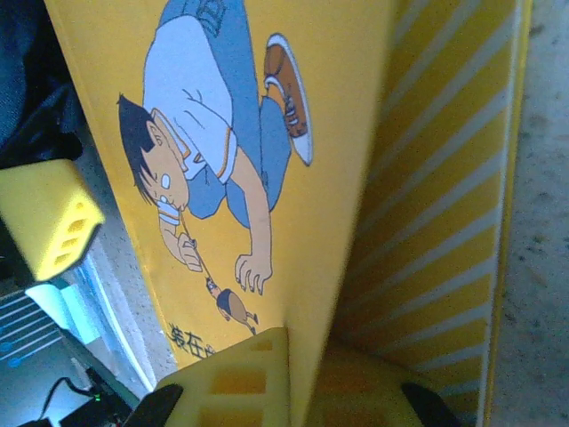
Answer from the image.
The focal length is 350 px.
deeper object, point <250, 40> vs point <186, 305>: point <186, 305>
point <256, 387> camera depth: 71 millimeters
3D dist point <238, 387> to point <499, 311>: 53 millimeters
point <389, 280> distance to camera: 77 millimeters
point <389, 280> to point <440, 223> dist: 19 millimeters
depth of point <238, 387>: 72 millimeters
